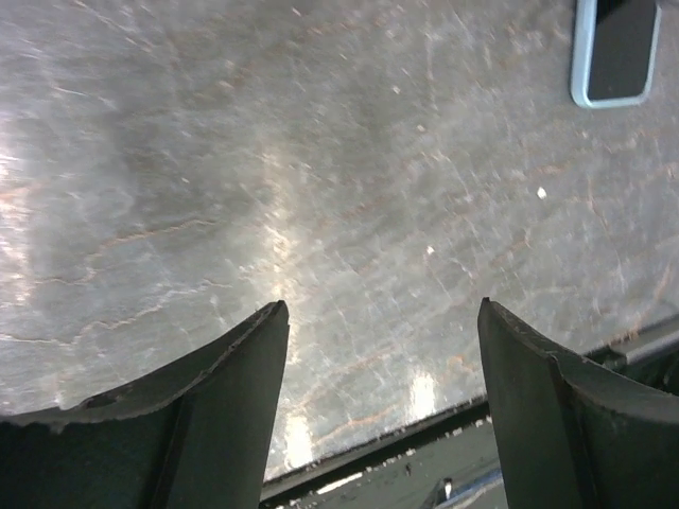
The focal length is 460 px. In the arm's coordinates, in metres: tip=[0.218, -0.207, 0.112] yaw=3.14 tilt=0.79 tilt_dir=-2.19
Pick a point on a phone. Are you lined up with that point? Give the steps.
Phone: at (617, 23)
Going straight down, the gripper lands at: (283, 246)
Offset right in the picture ≈ 0.229 m
Offset up in the picture ≈ 0.127 m
Picture right, in the arm's axes = (cos(yaw), sin(yaw)) = (cos(3.14), sin(3.14)) = (-1.000, 0.002)
Picture up, in the arm's axes = (-sin(yaw), cos(yaw)) = (-0.002, -1.000)
Move = offset right * picture right + offset up * picture up = 0.229 * (-1.000, 0.002) + 0.127 * (-0.002, -1.000) = (-0.229, -0.127) m
New position = tip + move = (0.218, -0.207) + (-0.229, -0.127) = (-0.011, -0.334) m
Length of the move = sqrt((-0.229)^2 + (-0.127)^2) = 0.262 m
Lined up (within 0.02 m)? 0.262 >= 0.02, so no
